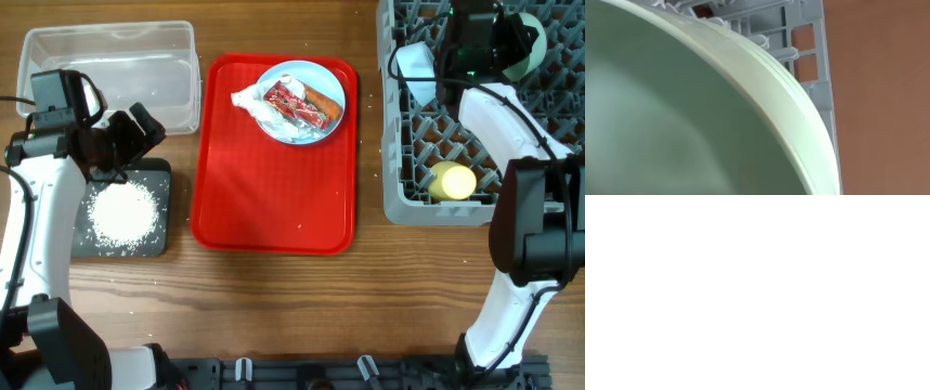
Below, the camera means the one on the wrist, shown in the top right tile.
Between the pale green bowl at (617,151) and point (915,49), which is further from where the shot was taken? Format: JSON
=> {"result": "point (915,49)"}
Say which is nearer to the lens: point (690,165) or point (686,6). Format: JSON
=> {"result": "point (690,165)"}
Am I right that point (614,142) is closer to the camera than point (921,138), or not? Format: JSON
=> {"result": true}
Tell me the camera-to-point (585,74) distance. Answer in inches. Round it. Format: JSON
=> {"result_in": 5}
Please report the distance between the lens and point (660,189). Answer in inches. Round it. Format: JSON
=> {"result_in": 6}
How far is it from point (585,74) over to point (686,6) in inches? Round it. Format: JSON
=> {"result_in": 8}
